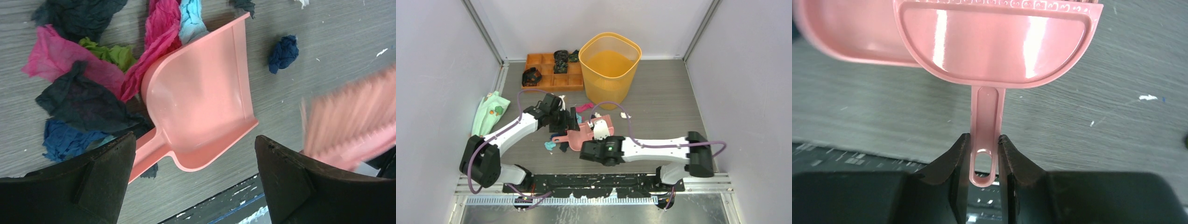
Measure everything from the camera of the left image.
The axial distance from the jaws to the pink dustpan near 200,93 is 7.5 centimeters.
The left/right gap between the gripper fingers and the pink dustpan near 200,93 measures 0.6 centimeters to the right.
